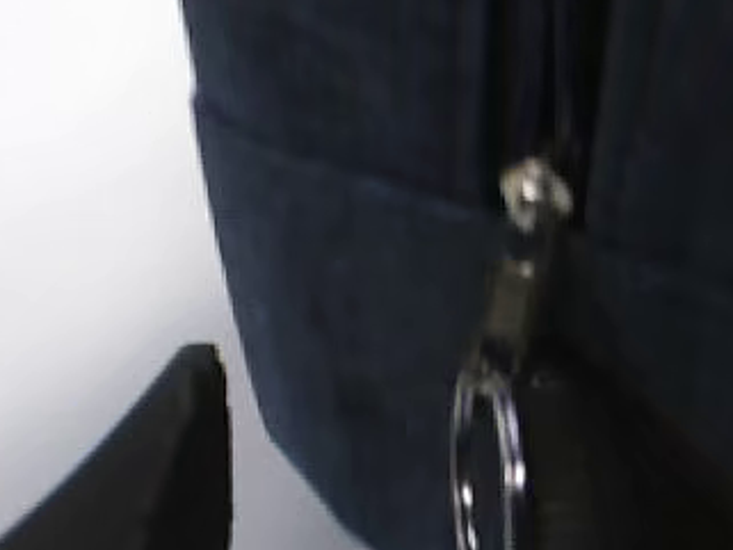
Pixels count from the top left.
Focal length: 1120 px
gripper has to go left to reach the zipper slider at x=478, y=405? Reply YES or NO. NO
